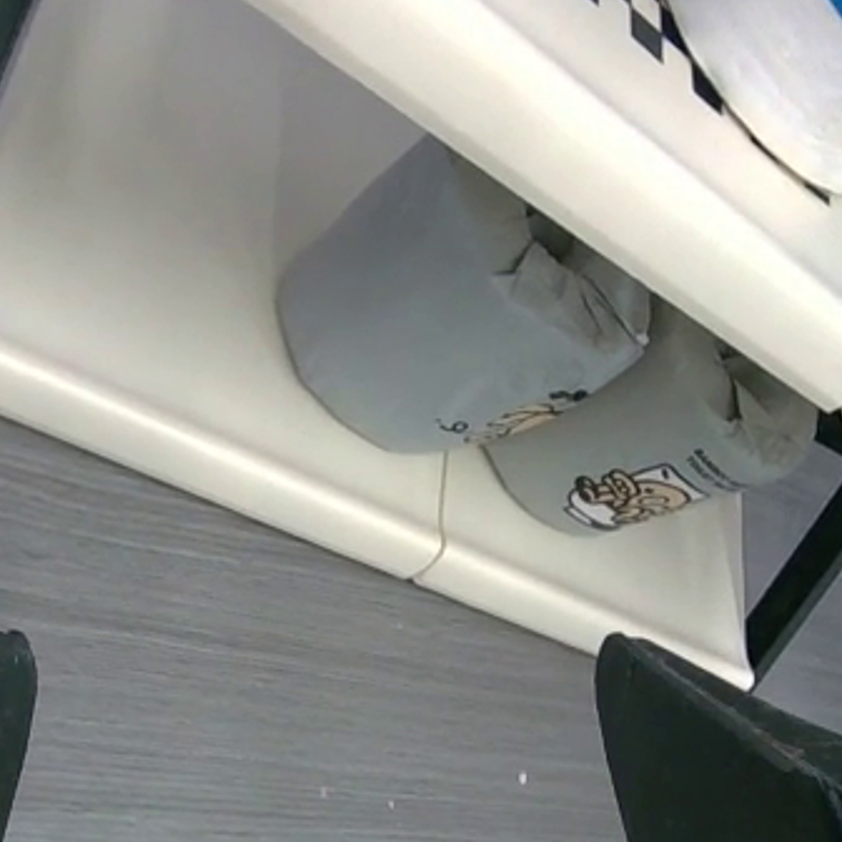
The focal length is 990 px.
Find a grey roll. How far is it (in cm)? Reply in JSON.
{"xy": [447, 317], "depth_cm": 35.1}
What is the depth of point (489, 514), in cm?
45.5
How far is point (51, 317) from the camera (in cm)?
34.9
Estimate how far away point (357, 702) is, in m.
0.415
